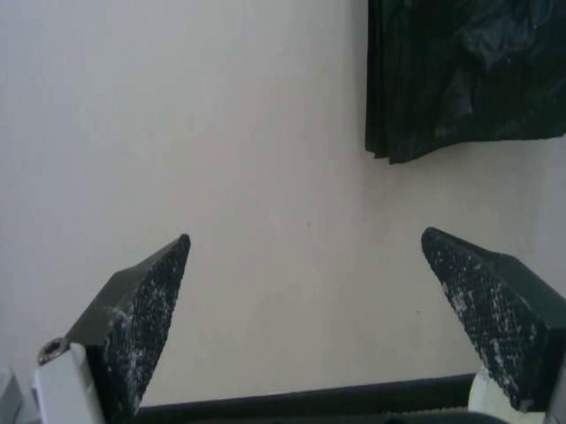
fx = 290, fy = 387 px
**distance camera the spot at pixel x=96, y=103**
0.469 m.

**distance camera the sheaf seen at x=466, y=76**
0.392 m.

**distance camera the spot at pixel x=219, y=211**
0.514 m.

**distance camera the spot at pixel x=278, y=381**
0.602 m.

